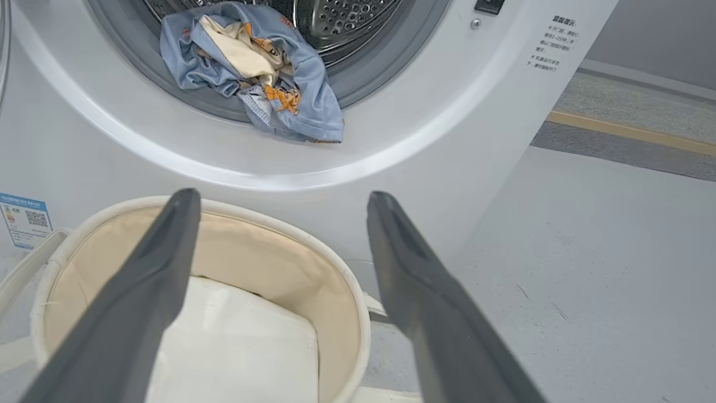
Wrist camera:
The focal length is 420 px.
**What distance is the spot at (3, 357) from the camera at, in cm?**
~30.8cm.

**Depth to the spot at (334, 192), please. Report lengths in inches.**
~18.5in.

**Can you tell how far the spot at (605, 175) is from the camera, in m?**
~1.227m.

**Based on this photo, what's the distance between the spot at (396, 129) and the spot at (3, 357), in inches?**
~15.8in.

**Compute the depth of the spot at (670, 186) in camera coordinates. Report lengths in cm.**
~127.6cm.

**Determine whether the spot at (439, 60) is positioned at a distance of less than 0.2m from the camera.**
Nope.

